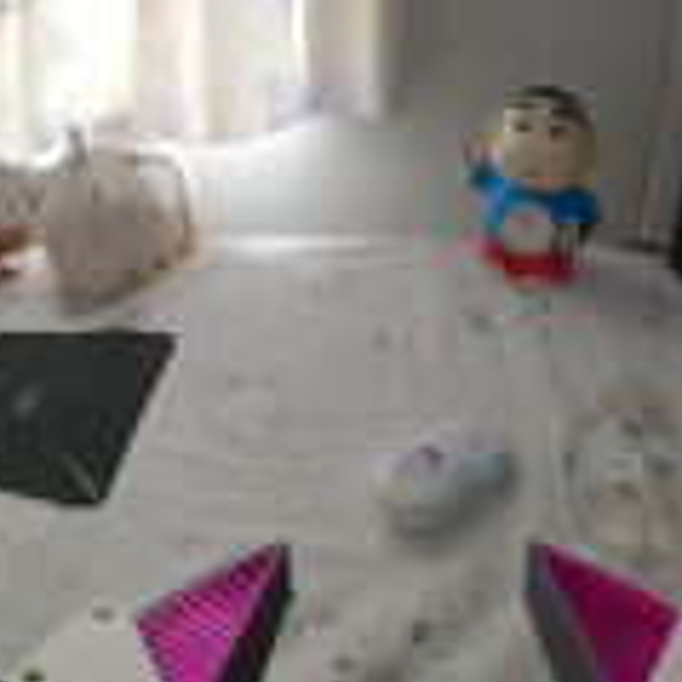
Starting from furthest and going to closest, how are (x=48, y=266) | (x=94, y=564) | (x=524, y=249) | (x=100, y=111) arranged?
(x=100, y=111)
(x=48, y=266)
(x=524, y=249)
(x=94, y=564)

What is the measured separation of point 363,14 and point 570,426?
0.626 meters

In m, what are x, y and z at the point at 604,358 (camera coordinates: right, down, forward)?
(0.245, 0.015, 0.424)

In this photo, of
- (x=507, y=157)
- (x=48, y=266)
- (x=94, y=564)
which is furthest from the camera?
(x=48, y=266)

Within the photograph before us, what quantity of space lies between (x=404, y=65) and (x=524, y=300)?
16.14 inches

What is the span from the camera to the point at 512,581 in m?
0.253

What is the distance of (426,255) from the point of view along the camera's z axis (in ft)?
1.967

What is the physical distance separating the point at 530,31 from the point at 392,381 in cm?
64.4

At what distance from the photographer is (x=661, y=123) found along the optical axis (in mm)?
690

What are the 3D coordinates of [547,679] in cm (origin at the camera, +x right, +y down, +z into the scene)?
(10.0, 17.6, 19.9)

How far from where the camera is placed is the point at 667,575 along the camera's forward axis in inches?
9.35

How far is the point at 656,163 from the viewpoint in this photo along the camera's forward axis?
28.92 inches

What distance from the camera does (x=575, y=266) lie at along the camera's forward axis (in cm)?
57.9

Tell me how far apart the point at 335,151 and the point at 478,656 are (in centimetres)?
78.2

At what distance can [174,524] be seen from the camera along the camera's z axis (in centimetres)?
29.4

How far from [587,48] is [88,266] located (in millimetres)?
799

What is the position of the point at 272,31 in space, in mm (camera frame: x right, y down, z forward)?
(-113, -438, 610)

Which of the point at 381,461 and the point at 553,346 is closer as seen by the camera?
the point at 381,461

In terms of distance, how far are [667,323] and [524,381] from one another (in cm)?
22.2

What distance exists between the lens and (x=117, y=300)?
52.9 centimetres

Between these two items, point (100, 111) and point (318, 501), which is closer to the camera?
point (318, 501)

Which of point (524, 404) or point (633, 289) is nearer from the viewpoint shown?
point (524, 404)

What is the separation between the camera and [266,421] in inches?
14.68
